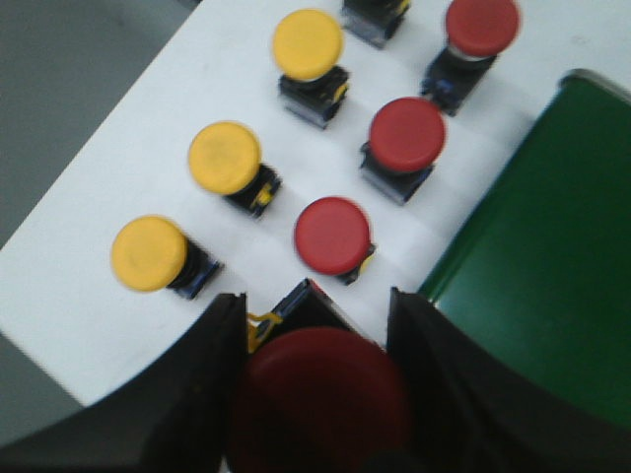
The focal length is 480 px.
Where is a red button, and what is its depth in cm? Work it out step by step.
Location: (331, 232)
Edges: (332, 197), (332, 274)
Apparent size = 274 − 197 = 77 px
Physical size ≈ 3.8 cm
Depth = focal length × physical size / apparent size = 480 × 3.8 / 77 = 23.7 cm
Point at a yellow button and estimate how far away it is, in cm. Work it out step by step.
Location: (308, 43)
Edges: (272, 44), (342, 44)
Apparent size = 342 − 272 = 70 px
Physical size ≈ 3.7 cm
Depth = focal length × physical size / apparent size = 480 × 3.7 / 70 = 25.4 cm
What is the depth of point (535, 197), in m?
0.234
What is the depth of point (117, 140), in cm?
33.4
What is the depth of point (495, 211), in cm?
23.6
